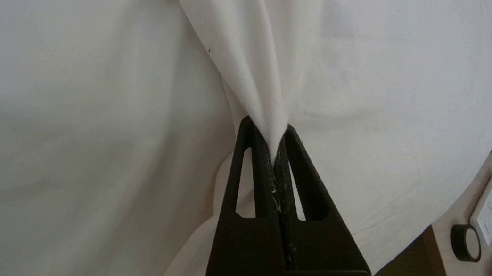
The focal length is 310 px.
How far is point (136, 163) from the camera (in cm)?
14.6
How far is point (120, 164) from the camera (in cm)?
14.4
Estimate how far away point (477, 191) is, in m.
0.540
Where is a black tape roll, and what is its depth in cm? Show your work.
Pixel: (463, 234)
Opposite edges: (465, 224), (465, 261)
Span in pixels = 261 - 224 = 37 px
Physical span ≈ 5.3 cm
Depth = focal length × physical span / span in pixels = 310 × 5.3 / 37 = 44.4 cm
